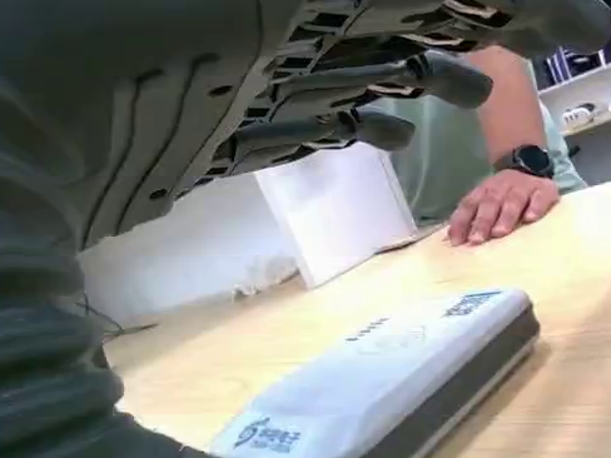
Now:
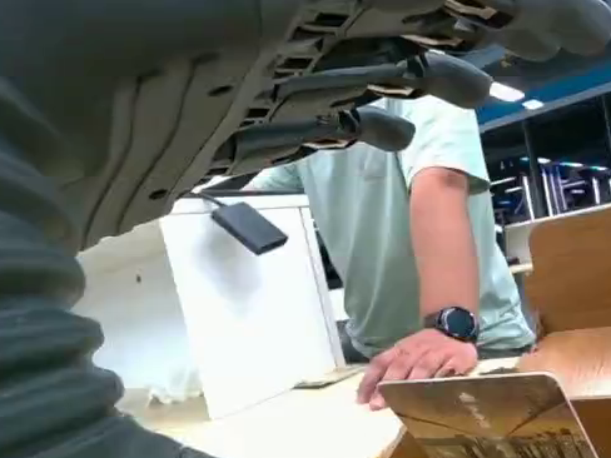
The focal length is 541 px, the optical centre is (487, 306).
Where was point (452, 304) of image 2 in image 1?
[524, 143]
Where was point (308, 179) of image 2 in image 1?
hidden
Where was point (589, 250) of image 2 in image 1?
out of view
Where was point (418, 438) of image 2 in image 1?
out of view
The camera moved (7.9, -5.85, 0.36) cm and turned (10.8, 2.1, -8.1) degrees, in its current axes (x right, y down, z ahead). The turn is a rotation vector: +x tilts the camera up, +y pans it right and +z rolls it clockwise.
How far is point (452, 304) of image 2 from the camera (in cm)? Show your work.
In image 1: (524, 143)
Lens distortion: small
With the camera's turn undone = (524, 143) rotated by (-10.8, -2.1, 8.1) degrees = (518, 255)
Shift in x = 518 - 452 = 66 px
Pixels from centre = 518 - 487 = 31 px
Depth = (focal length * move right - pixels from centre * move ahead) / shift = (541 * 7.9 - 31 * 0.36) / 66 = (4273.9 - 11.16) / 66 = 4262.74 / 66 = 64.6 cm
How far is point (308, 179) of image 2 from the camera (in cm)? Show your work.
In image 1: hidden, so can't triangulate
Depth by eye: about 95.3 cm
